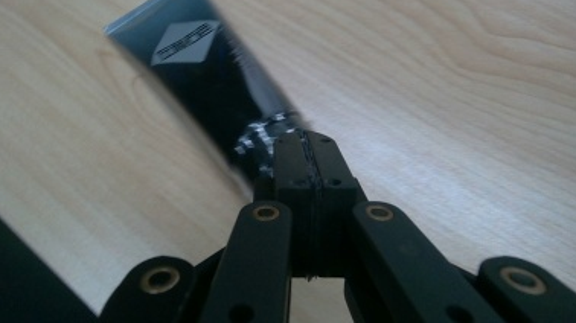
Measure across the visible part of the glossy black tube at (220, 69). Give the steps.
True span: about 4.1 cm
Endpoints: (183, 105), (244, 47)
Apparent span = sqrt((244 - 183)^2 + (105 - 47)^2) = 84 px
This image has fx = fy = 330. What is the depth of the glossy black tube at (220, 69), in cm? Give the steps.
Distance from the camera = focal length * true span / apparent span = 330 * 4.1 / 84 = 16.1 cm
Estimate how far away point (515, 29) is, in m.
0.167
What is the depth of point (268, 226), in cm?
6.8
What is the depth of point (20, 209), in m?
0.172
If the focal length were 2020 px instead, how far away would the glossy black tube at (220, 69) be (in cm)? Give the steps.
Distance from the camera = focal length * true span / apparent span = 2020 * 4.1 / 84 = 98.6 cm
